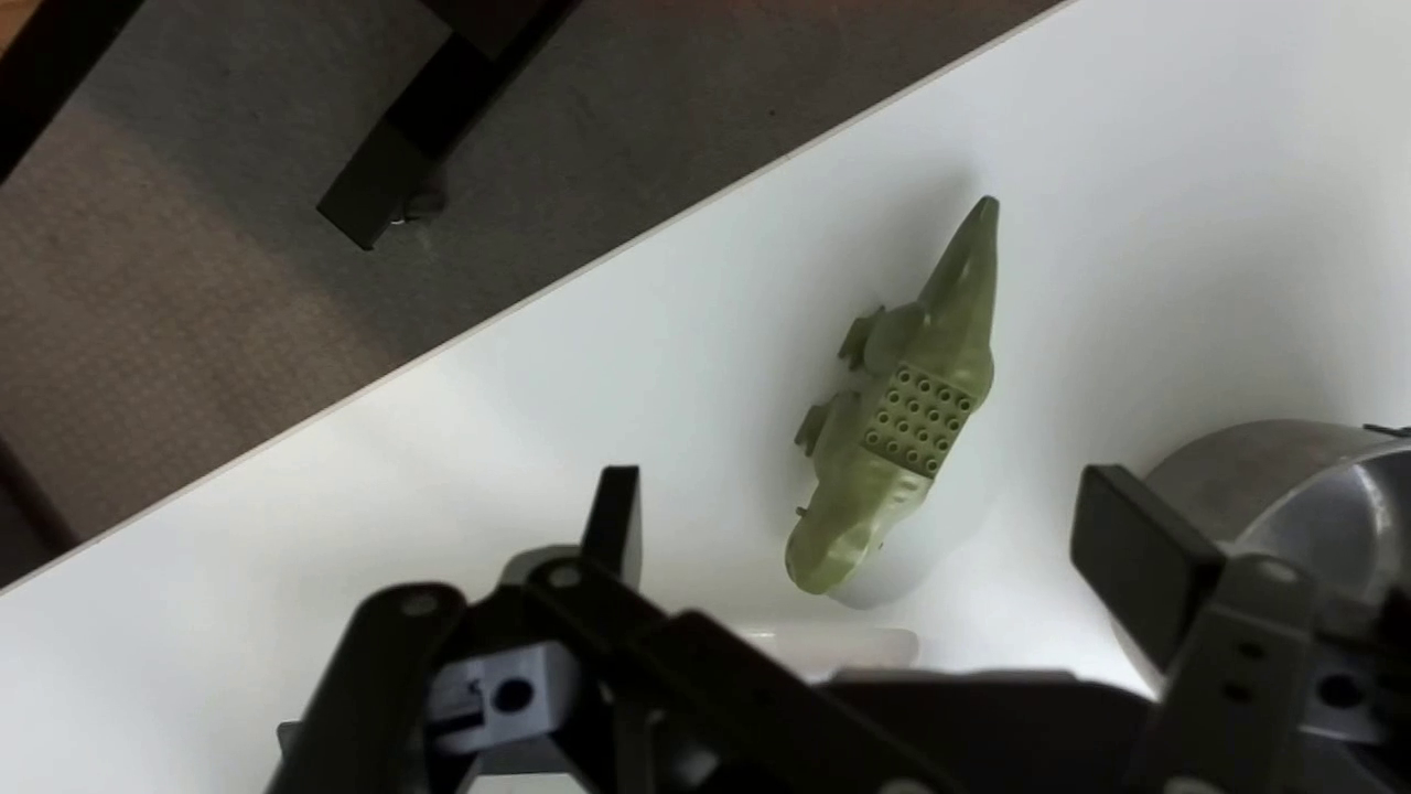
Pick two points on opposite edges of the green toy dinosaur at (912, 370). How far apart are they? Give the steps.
True size ≈ 15.0 cm
Edges: (788, 574), (996, 234)
Size in the image = sqrt((996 - 788)^2 + (574 - 234)^2) = 399 px
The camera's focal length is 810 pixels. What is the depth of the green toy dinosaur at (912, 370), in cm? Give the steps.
Depth = focal length * true size / size in the image = 810 * 15.0 / 399 = 30.5 cm
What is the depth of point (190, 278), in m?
1.046
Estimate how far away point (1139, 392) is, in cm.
33.9
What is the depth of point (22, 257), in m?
1.041
